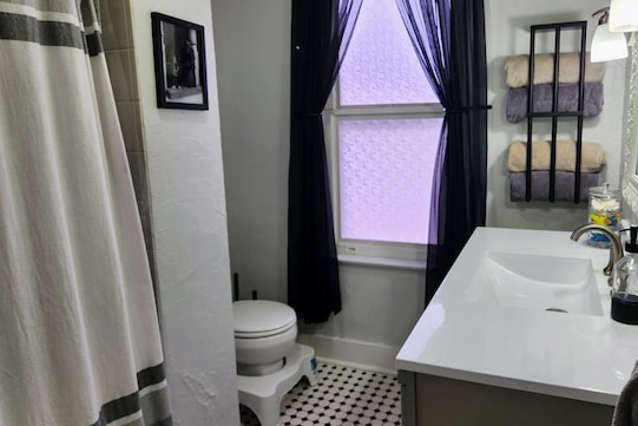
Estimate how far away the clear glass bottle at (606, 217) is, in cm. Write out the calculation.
Edges: (605, 184), (604, 248)
Physical span ≈ 23.9 cm
Apparent span = √((605 − 604)² + (248 − 184)²) = 64 px
Focal length ≈ 470 px
Depth = focal length × physical span ÷ apparent span = 470 × 23.9 ÷ 64 = 175.5 cm
